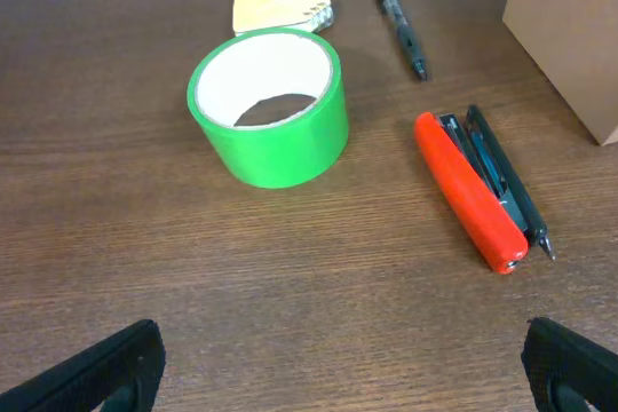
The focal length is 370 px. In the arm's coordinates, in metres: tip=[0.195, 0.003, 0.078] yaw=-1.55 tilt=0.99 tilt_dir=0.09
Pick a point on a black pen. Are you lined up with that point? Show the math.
Black pen: at (508, 177)
Spot straight below the gripper: (366, 376)
Gap right in the image: about 0.080 m
Gap up in the image: about 0.097 m
Image right, in the arm's axes = (cos(yaw), sin(yaw)) = (cos(-1.55), sin(-1.55)) = (0.021, -1.000)
Image up, in the arm's axes = (-sin(yaw), cos(yaw)) = (1.000, 0.021)
Move = gap right * image right + gap up * image up = 0.080 * (0.021, -1.000) + 0.097 * (1.000, 0.021) = (0.099, -0.078) m
New position = tip + move = (0.195, 0.003) + (0.099, -0.078) = (0.294, -0.075) m
Distance to move = sqrt(0.099^2 + (-0.078)^2) = 0.126 m
Lined up (within 0.02 m)? 0.126 >= 0.02, so no
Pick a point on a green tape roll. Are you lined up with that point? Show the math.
Green tape roll: at (271, 105)
Spot straight below the gripper: (366, 376)
Gap right in the image: about -0.065 m
Gap up in the image: about 0.178 m
Image right, in the arm's axes = (cos(yaw), sin(yaw)) = (cos(-1.55), sin(-1.55)) = (0.021, -1.000)
Image up, in the arm's axes = (-sin(yaw), cos(yaw)) = (1.000, 0.021)
Move = gap right * image right + gap up * image up = -0.065 * (0.021, -1.000) + 0.178 * (1.000, 0.021) = (0.177, 0.069) m
New position = tip + move = (0.195, 0.003) + (0.177, 0.069) = (0.372, 0.072) m
Distance to move = sqrt(0.177^2 + 0.069^2) = 0.190 m
Lined up (within 0.02 m)? 0.190 >= 0.02, so no
